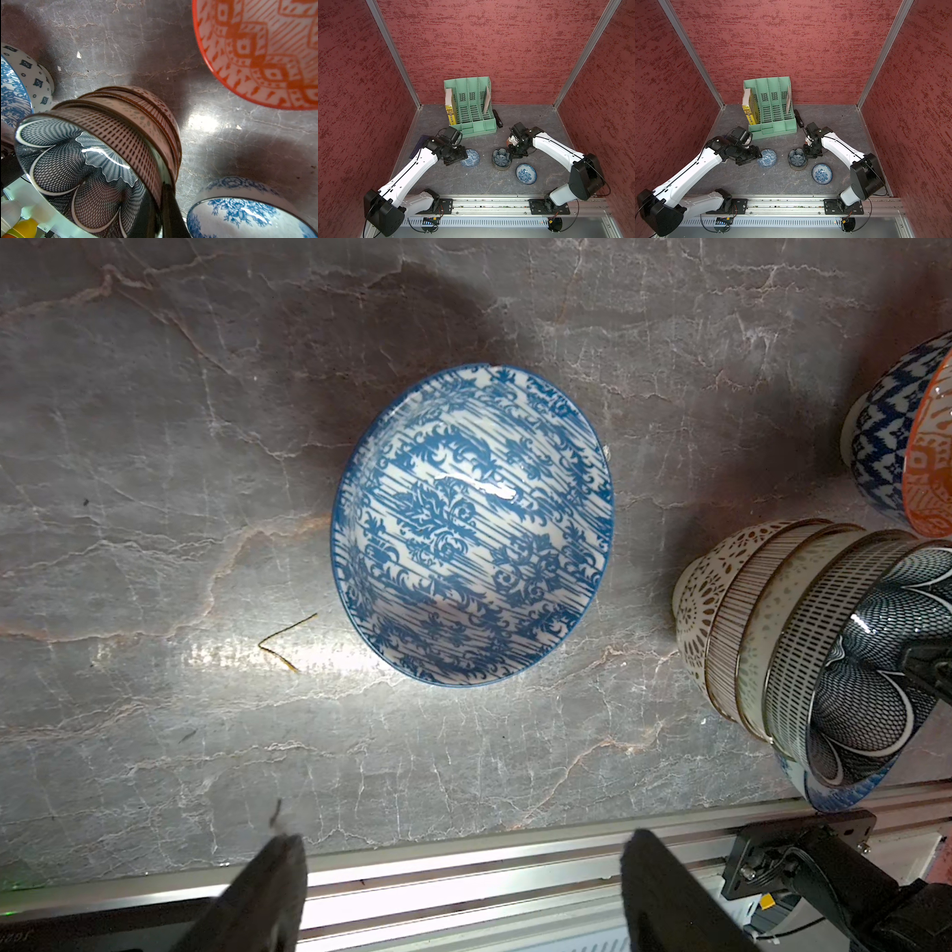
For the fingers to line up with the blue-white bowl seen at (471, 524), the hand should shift 0.5 cm to the right.
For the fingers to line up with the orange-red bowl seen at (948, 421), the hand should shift 32.7 cm to the right.
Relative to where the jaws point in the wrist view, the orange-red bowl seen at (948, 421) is 4.5 cm up.
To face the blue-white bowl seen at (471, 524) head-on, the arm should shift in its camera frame up.
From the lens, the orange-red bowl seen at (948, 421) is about 30.9 cm away.
